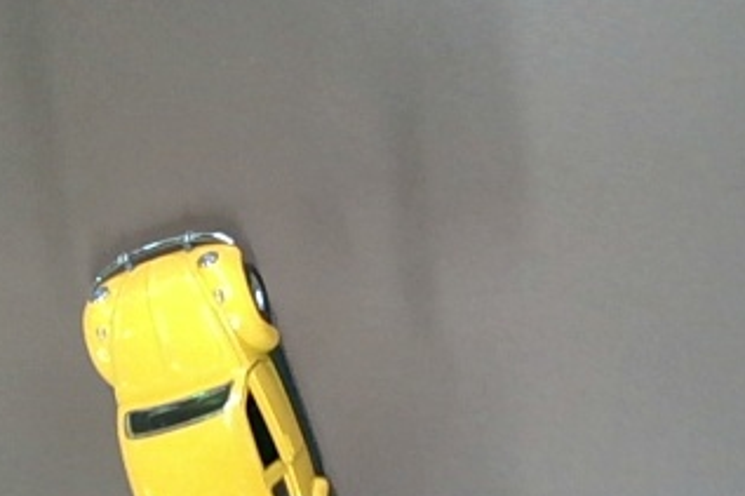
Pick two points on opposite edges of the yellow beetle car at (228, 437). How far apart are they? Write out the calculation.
True size ~ 5.0 cm
Opposite edges: (127, 472), (303, 412)
Size in the image = sqrt((303 - 127)**2 + (472 - 412)**2) = 186 px
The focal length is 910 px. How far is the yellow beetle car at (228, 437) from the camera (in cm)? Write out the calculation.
Distance from the camera = focal length * true size / size in the image = 910 * 5.0 / 186 = 24.5 cm
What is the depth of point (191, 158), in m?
0.25
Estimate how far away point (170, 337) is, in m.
0.23
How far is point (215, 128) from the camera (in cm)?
24.4
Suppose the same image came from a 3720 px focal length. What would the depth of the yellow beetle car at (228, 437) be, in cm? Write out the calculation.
Distance from the camera = focal length * true size / size in the image = 3720 * 5.0 / 186 = 100.0 cm
